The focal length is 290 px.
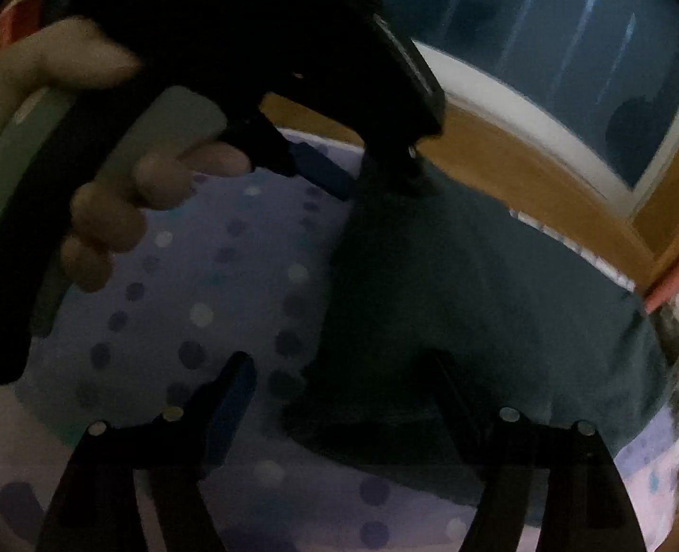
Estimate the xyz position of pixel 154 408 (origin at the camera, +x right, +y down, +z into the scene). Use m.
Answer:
(-0.074, 0.053, 0.091)

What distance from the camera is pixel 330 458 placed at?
101mm

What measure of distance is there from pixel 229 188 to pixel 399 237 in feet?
0.377

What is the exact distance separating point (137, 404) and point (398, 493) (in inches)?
4.52

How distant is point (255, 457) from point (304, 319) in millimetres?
67

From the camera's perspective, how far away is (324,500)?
0.293ft

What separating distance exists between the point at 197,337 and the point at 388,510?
4.37 inches

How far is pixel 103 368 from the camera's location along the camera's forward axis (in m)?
0.091

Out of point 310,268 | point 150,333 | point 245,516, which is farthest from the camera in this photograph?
point 310,268

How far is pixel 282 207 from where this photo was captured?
178 mm

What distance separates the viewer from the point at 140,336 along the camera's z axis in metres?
0.106

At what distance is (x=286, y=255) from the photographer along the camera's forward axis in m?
0.154

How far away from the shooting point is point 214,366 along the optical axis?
0.109m

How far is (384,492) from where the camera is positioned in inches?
3.75

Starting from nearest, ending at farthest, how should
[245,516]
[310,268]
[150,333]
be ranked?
[245,516] → [150,333] → [310,268]

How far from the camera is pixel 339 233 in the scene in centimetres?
17.3

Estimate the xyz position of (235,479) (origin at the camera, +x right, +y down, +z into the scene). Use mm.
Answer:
(-40, 79, 86)

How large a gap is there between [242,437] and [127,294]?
0.088m

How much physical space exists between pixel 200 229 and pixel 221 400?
0.338ft

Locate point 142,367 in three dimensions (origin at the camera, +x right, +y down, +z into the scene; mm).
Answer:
(-84, 39, 98)

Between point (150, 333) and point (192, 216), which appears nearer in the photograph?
point (150, 333)

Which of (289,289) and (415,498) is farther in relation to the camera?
(289,289)

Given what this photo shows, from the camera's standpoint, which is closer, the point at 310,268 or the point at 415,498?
the point at 415,498
